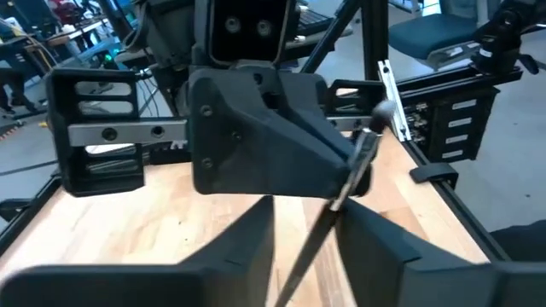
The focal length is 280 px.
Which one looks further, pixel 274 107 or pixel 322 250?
pixel 322 250

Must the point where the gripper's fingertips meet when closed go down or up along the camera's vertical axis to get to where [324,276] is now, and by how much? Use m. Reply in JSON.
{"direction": "down", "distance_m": 0.121}

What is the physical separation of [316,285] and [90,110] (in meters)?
0.28

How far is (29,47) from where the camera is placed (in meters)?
3.55

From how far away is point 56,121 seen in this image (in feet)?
0.41

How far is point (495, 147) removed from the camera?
155.0 cm

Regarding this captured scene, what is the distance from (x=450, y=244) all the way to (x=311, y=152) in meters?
0.31

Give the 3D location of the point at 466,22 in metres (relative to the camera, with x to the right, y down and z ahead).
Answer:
(1.113, -0.781, 1.593)

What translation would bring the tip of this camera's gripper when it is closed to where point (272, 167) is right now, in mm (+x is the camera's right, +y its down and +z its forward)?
(-11, -15, 1)

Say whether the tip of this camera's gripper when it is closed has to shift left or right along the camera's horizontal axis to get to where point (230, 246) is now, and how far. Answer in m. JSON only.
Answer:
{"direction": "left", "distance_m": 0.021}

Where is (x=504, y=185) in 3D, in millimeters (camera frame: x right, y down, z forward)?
(1128, 142, 1345)

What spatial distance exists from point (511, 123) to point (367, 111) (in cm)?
203.4

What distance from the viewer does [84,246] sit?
1.485 feet

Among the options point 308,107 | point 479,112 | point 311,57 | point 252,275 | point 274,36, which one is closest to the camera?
point 252,275

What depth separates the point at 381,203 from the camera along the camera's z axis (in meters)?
0.38

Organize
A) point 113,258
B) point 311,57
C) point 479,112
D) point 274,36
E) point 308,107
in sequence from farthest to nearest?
point 479,112 → point 311,57 → point 113,258 → point 274,36 → point 308,107

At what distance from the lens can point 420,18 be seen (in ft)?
6.05

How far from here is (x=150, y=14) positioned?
0.626 ft

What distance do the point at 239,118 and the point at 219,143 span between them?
0.02 metres

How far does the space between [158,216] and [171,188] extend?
0.07 metres

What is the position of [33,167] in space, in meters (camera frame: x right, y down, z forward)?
(-2.322, 0.106, 2.629)

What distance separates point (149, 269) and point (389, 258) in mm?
51

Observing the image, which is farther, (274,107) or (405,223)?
(405,223)

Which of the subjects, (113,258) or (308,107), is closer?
(308,107)

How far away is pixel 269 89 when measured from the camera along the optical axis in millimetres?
147

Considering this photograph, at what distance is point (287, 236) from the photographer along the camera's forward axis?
378mm

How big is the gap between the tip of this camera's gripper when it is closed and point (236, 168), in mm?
35
